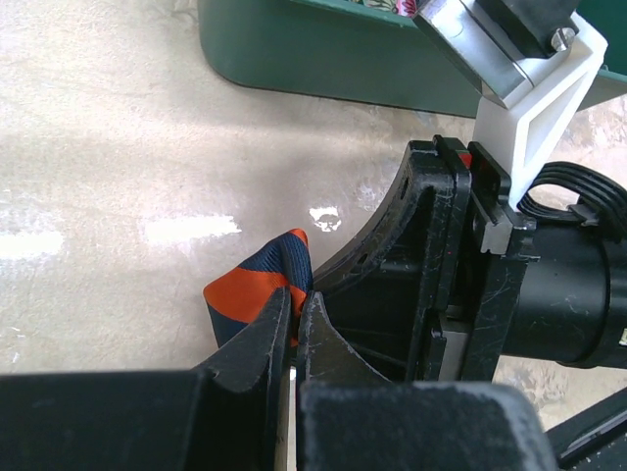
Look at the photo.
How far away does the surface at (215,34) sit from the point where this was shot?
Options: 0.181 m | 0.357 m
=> 0.181 m
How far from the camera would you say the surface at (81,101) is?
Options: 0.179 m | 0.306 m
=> 0.179 m
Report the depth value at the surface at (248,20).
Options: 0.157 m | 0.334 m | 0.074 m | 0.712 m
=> 0.157 m
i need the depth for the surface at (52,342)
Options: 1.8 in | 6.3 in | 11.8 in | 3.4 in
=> 6.3 in
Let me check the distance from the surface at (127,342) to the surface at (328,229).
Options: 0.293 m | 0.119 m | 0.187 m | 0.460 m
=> 0.119 m
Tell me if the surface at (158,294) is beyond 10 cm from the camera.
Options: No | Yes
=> Yes
